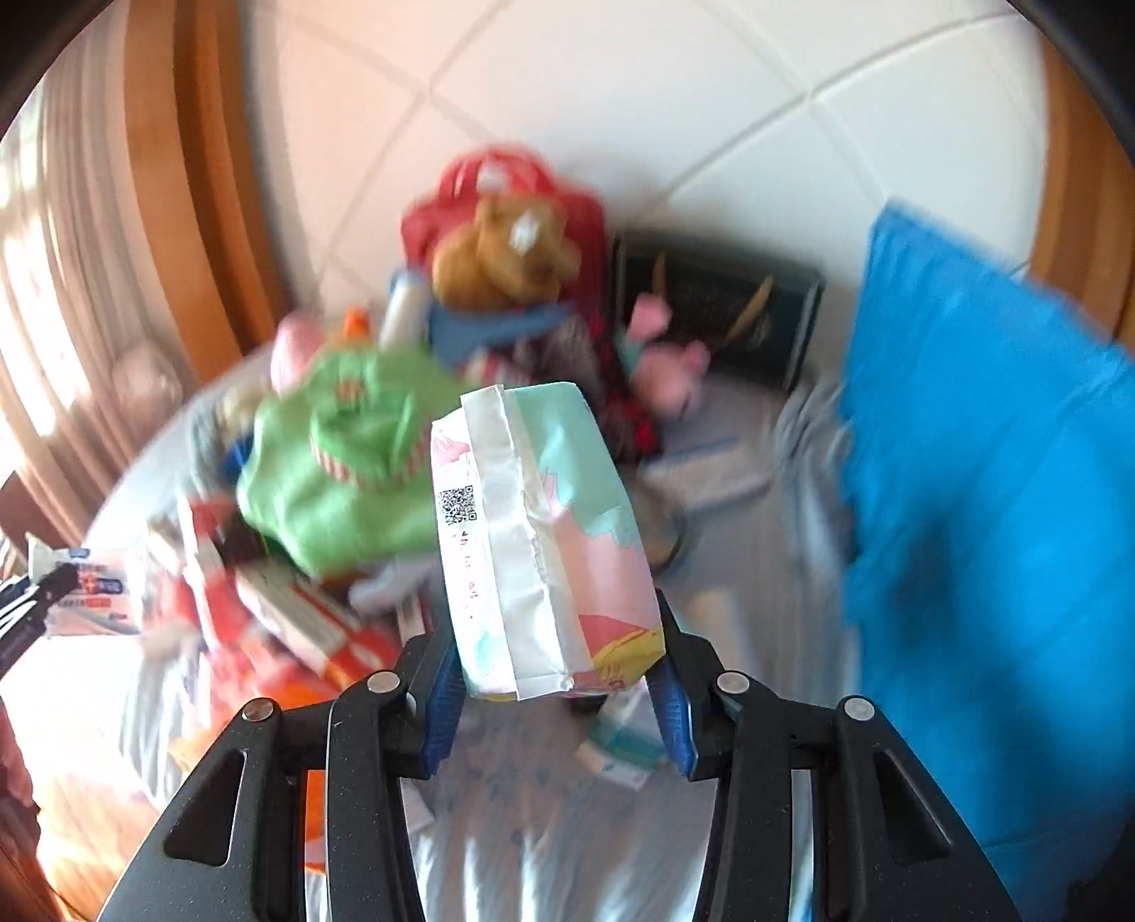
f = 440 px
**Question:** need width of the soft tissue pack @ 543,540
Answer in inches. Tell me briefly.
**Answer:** Roughly 1.7 inches.

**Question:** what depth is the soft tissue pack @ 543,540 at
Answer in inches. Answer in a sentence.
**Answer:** It's roughly 3.5 inches from the lens.

